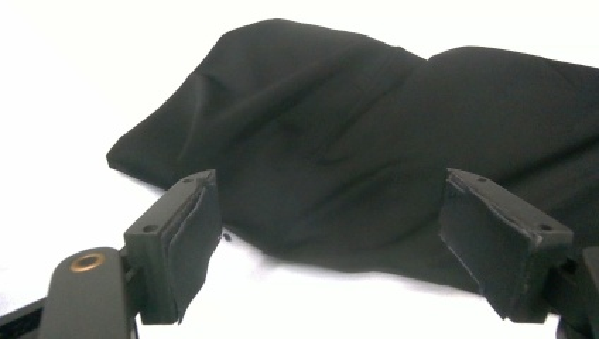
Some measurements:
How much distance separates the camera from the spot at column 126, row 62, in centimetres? Approx. 20.2 centimetres.
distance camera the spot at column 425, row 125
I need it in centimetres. Approx. 20.5 centimetres.
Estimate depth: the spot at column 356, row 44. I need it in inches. Approx. 8.8 inches.
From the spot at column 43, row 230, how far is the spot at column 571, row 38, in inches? Approx. 17.7 inches.
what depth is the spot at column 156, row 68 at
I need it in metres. Approx. 0.203 metres.
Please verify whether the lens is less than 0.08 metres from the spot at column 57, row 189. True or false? False.
